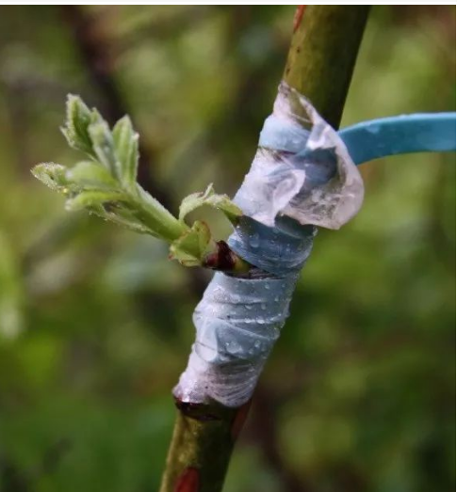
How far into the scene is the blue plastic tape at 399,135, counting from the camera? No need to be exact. From where the picture was taken, the blue plastic tape at 399,135 is about 201mm away.
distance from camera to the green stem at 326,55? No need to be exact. The camera sees the green stem at 326,55 at a depth of 194mm.
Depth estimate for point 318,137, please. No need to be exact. Looking through the camera, point 318,137 is about 187mm away.
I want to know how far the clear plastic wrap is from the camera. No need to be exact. The distance from the camera to the clear plastic wrap is 195mm.
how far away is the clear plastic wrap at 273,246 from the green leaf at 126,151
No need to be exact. Measured point to point, the green leaf at 126,151 and the clear plastic wrap at 273,246 are 31mm apart.
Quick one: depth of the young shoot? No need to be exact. Along the camera's viewing axis, the young shoot is 182mm out.
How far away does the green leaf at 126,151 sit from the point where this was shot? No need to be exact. The scene depth at the green leaf at 126,151 is 180mm.
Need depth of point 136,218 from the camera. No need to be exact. From the look of it, point 136,218 is 186mm from the camera.
